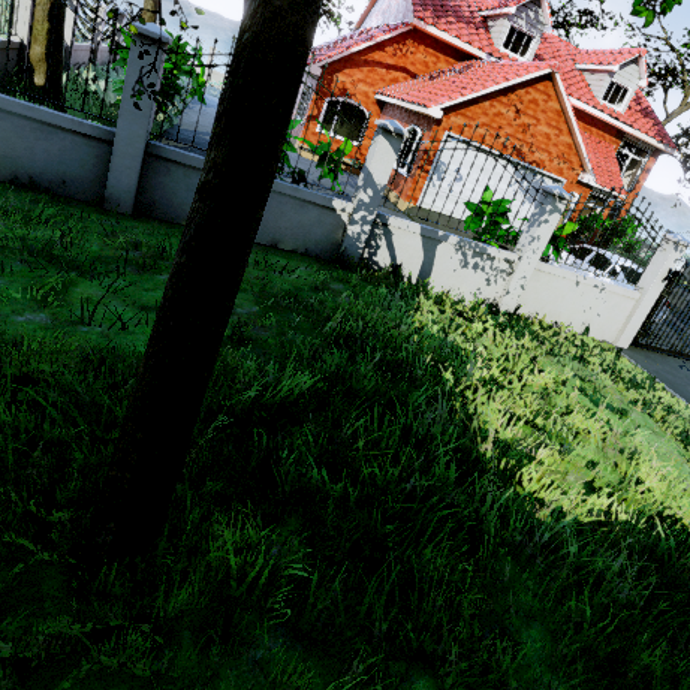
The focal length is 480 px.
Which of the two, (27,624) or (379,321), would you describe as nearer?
(27,624)

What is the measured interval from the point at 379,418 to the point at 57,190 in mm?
5330

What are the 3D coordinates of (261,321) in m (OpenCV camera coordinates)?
(-0.86, -0.28, 5.15)

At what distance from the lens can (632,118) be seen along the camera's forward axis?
840 inches

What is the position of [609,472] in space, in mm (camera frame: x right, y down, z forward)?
(2682, 1268, 4744)

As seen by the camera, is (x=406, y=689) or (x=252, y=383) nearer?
(x=406, y=689)

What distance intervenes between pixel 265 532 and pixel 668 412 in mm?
7121

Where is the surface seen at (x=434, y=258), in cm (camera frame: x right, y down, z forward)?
(158, -153, 810)

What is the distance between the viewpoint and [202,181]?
1.80m

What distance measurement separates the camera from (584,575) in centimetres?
340

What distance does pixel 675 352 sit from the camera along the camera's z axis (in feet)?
35.1

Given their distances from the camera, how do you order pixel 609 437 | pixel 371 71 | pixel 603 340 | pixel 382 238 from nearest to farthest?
pixel 609 437, pixel 382 238, pixel 603 340, pixel 371 71

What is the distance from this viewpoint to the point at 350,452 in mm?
3694

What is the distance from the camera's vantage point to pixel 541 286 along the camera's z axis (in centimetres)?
888

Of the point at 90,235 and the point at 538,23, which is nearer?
the point at 90,235

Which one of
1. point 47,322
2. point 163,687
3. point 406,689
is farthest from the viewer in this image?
point 47,322

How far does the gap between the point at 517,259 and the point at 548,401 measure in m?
3.69

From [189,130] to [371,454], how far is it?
14792mm

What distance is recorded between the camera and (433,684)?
8.24ft

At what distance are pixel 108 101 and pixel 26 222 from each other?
1046 cm

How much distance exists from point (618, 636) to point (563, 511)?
1024mm

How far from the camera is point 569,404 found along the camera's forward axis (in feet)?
19.1

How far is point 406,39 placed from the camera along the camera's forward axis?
1789 cm
